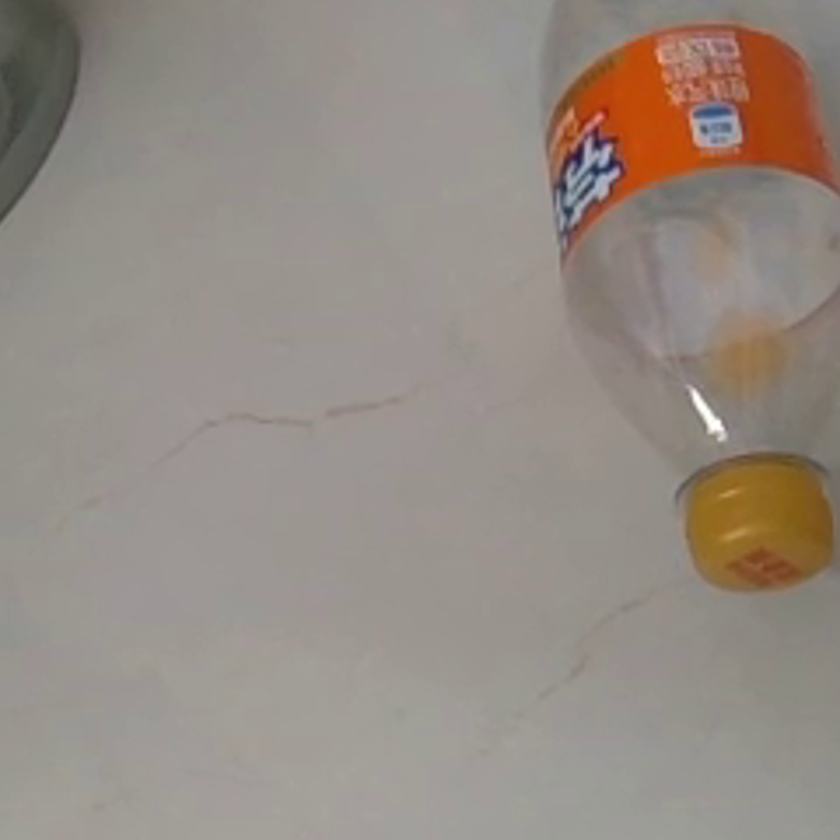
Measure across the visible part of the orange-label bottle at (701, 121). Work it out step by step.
True size ≈ 6.3 cm
Edge pixels: (551, 157), (813, 96)
Size in pixels = √((813 - 551)² + (157 - 96)²) = 269 px
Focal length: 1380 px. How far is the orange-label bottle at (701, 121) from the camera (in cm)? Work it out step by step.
Depth = focal length · true size / size in pixels = 1380 · 6.3 / 269 = 32.3 cm
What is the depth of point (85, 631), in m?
0.429
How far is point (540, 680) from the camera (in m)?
0.344
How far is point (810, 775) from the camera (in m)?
0.300
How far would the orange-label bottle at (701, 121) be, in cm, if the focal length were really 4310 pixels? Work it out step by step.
Depth = focal length · true size / size in pixels = 4310 · 6.3 / 269 = 100.9 cm
